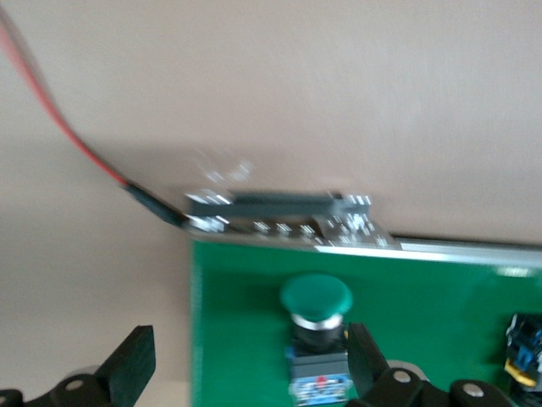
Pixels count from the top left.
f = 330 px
the green button how wide
Roughly is fine.
Around 30 millimetres.

Please, the length of the green button? Roughly is fine.
Around 46 millimetres.

